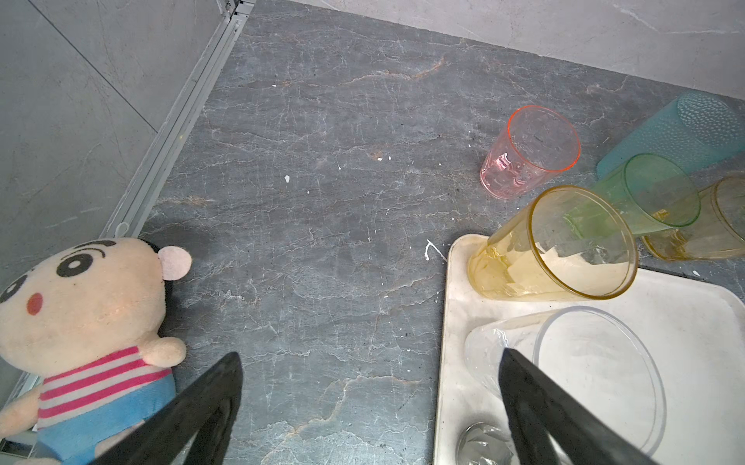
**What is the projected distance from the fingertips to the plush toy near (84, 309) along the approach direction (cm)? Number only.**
9.0

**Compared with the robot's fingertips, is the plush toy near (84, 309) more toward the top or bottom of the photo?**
Top.

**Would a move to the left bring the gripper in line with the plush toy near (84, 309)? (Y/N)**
Y.

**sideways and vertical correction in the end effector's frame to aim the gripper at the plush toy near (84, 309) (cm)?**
left by 22.4 and down by 6.0

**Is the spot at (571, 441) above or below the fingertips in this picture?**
Below.

